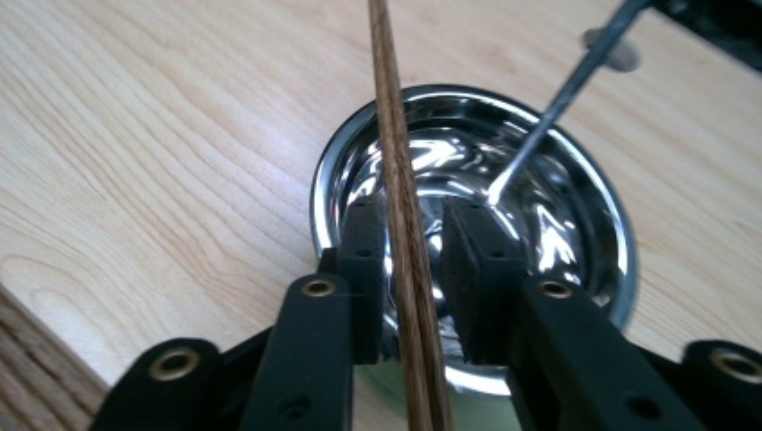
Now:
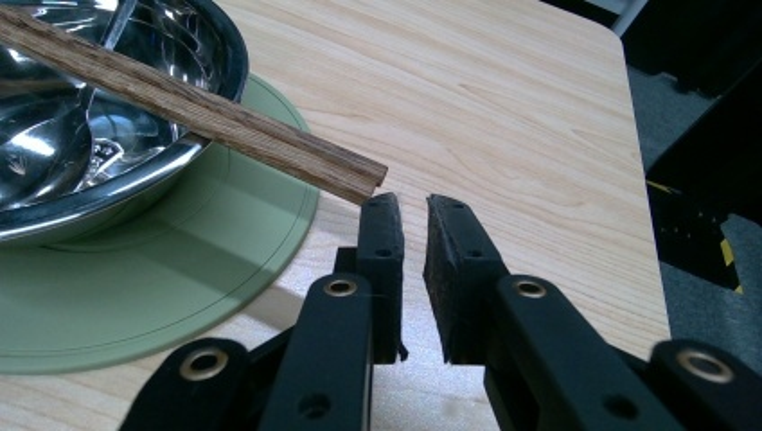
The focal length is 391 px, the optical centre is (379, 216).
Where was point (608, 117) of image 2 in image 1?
out of view
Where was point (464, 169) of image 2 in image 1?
[733, 322]
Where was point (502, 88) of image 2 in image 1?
out of view
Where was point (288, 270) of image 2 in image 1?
hidden
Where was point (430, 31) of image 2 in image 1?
[706, 147]
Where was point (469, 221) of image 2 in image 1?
on the gripper
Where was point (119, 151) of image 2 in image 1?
hidden
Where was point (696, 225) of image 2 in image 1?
out of view
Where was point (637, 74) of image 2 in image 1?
out of view
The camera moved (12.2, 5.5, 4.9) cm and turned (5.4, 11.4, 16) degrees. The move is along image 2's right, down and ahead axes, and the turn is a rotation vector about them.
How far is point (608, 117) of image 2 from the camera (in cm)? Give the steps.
Match in image 1: out of view, so can't triangulate
Depth ≈ 26.0 cm
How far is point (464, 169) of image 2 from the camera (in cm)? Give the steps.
Match in image 1: (733, 322)
Lens distortion: small
Without the rotation = (733, 322) rotated by (-5.4, -11.4, -16) degrees = (634, 264)
Disparity in x = 634 - 464 = 170 px
Pixels from centre = 634 - 379 = 255 px
Depth = (focal length * move right - pixels from centre * move ahead) / disparity = (391 * 12.2 - 255 * 4.9) / 170 = (4770.2 - 1249.5) / 170 = 3520.7 / 170 = 20.7 cm
